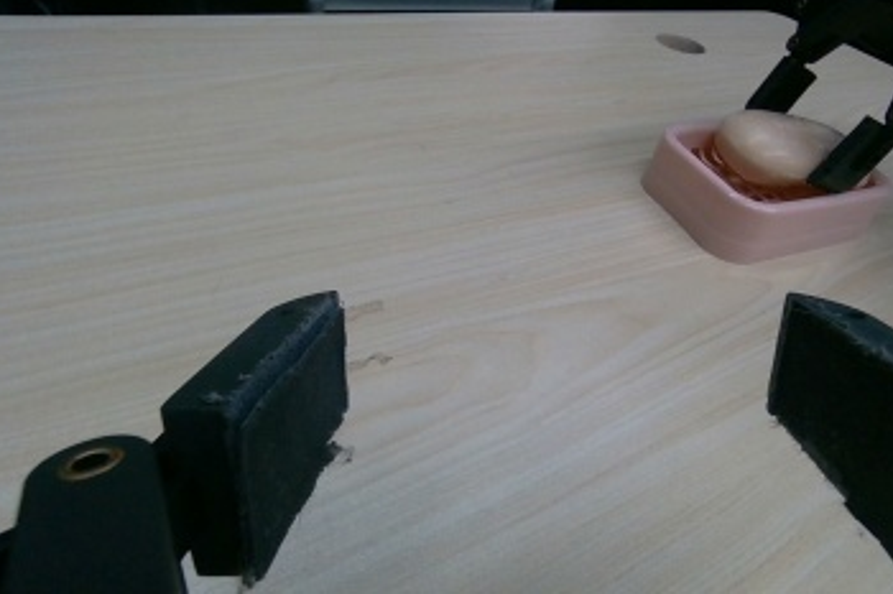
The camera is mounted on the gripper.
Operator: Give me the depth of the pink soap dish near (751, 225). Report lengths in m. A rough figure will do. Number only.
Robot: 0.27
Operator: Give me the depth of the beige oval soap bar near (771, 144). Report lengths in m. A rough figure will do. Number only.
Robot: 0.29
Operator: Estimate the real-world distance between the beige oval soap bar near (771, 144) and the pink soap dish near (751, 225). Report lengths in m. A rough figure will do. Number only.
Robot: 0.05
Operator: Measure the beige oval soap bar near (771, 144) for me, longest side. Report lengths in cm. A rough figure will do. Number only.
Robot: 6
